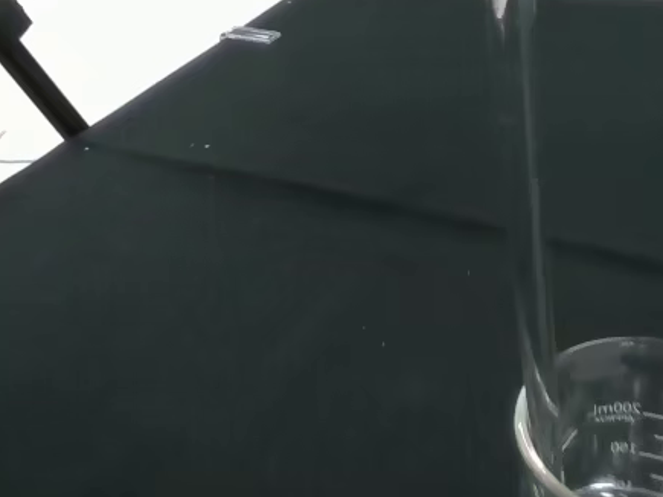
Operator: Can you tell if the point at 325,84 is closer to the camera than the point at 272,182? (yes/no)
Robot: No.
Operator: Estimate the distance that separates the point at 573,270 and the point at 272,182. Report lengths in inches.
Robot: 7.4 inches.
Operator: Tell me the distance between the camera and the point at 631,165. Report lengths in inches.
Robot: 20.5 inches.
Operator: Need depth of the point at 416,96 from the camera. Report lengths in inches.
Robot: 24.3 inches.
